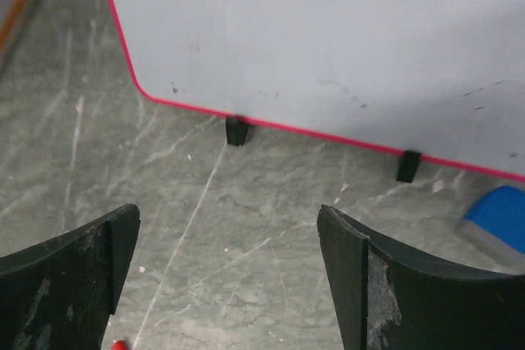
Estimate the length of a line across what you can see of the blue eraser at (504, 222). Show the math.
Real span ≈ 5.0 cm
Endpoints: (488, 248), (524, 193)
Apparent span = √((524 - 488)² + (248 - 193)²) = 66 px
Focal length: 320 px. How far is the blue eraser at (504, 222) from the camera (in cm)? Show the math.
Distance from the camera = focal length × real span / apparent span = 320 × 5.0 / 66 = 24.2 cm
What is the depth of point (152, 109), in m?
0.375
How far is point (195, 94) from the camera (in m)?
0.312
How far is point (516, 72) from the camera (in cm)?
19.3
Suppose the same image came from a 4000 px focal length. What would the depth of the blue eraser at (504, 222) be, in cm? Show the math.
Distance from the camera = focal length × real span / apparent span = 4000 × 5.0 / 66 = 303.0 cm
